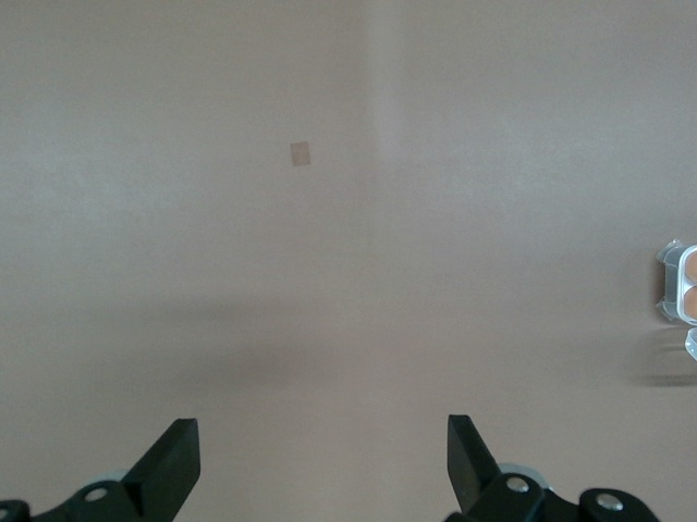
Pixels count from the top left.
**I want to know how far the surface at (47, 196) is from the camera.**
22.0 inches.

**I want to know how far the surface at (333, 241) is from the camera.**
21.9 inches.

**I want to know how far the surface at (401, 305) is from the camera.**
22.1 inches.

**I want to know how far the surface at (520, 196) is from the camera.**
21.4 inches.

**I want to know how far the surface at (43, 76) is from the camera.**
21.4 inches.

**I want to know how far the surface at (482, 98) is from the camera.**
21.0 inches.

